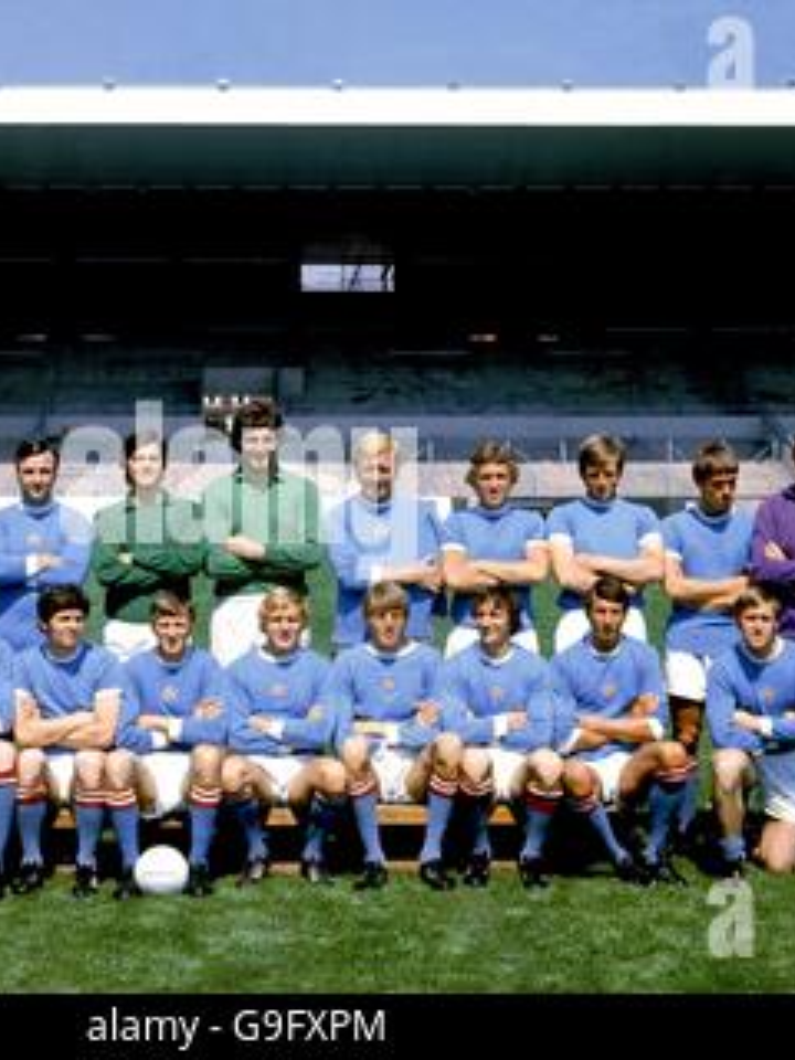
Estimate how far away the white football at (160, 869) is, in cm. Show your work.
Edge pixels: (133, 869), (189, 869)
Actual size ≈ 21.5 cm
Size in the image = 189 - 133 = 56 px
Focal length ≈ 1430 px
Distance = focal length * actual size / size in the image = 1430 * 21.5 / 56 = 549.0 cm
